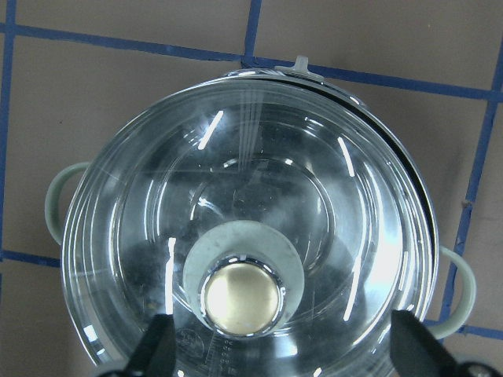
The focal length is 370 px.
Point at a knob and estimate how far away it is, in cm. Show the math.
Position in the image: (243, 294)
Edges: (209, 278), (274, 319)
Span in the image = √((274 - 209)² + (319 - 278)²) = 77 px
Actual span ≈ 3.9 cm
Depth = focal length × actual span / span in the image = 370 × 3.9 / 77 = 18.7 cm
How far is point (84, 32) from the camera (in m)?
0.364
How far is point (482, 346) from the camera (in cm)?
38.4
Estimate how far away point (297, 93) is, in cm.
22.8
